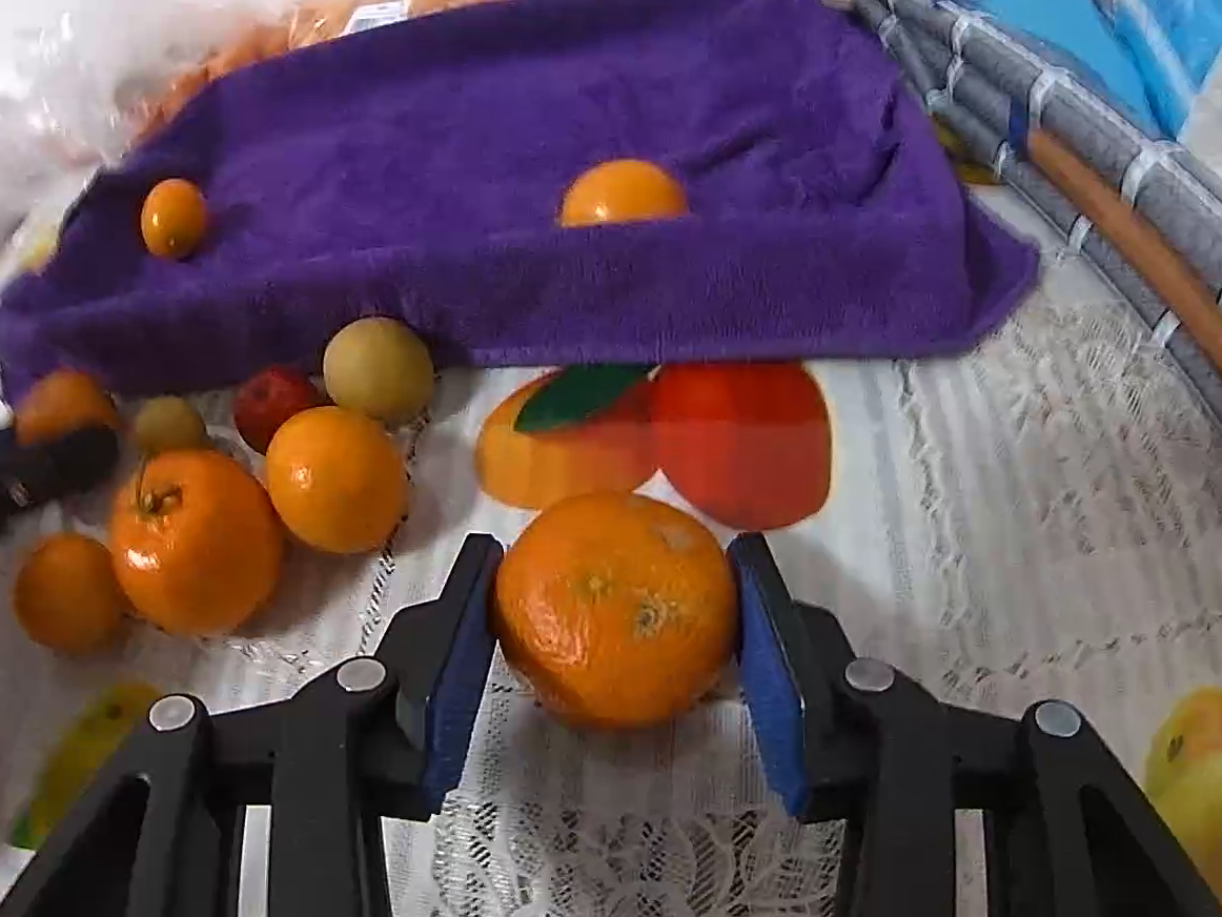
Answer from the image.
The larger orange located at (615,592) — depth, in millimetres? Depth: 97 mm.
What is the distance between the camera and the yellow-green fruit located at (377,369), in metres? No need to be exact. It's about 0.14 m away.
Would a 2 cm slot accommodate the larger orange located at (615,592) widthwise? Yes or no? No.
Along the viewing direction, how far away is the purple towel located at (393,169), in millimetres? I'd say 237 mm.
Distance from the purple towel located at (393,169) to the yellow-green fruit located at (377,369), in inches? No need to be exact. That's roughly 5 in.
